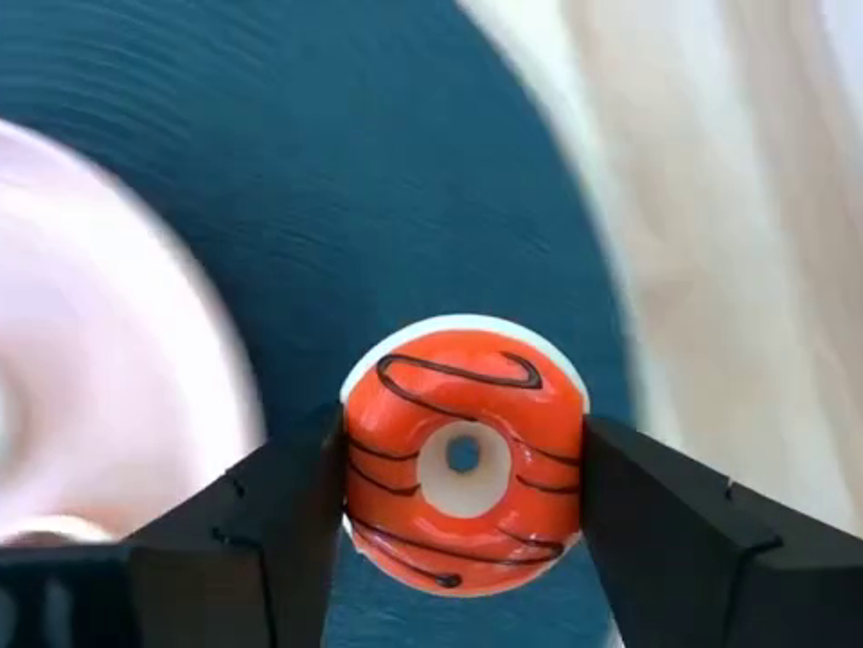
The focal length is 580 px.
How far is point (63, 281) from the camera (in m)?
0.166
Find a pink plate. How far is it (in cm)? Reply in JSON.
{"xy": [40, 270], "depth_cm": 16.6}
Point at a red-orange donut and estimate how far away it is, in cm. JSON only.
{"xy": [464, 531], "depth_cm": 9.3}
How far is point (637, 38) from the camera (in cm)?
17.0
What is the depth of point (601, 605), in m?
0.169
